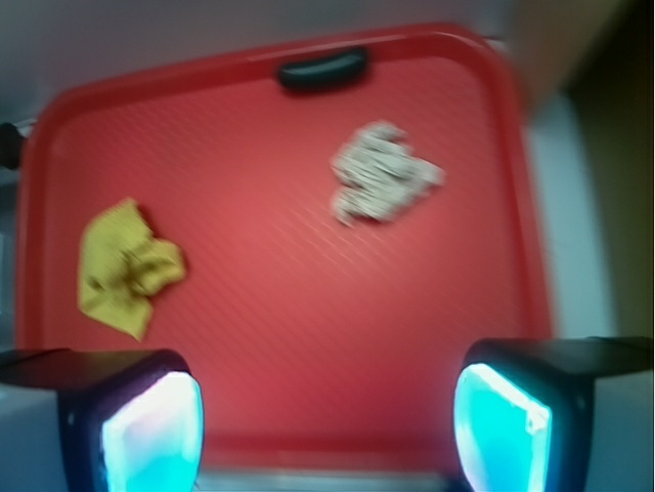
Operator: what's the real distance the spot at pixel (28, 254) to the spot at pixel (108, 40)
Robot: ~7.9 in
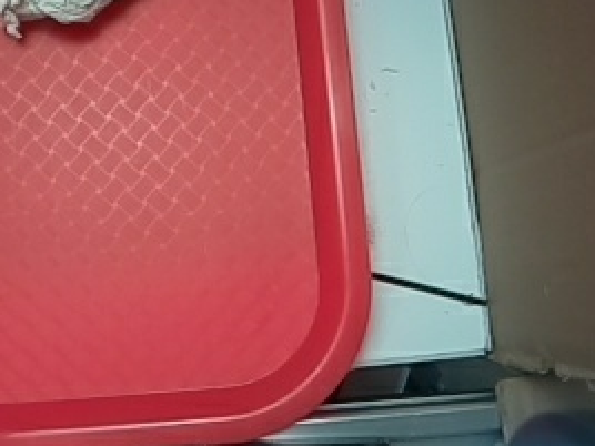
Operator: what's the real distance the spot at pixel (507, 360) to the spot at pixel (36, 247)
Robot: ~7.4 in
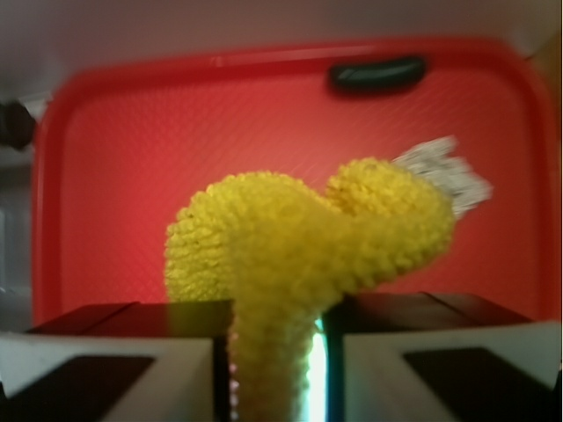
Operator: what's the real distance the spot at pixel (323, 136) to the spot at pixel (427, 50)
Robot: ~3.9 in
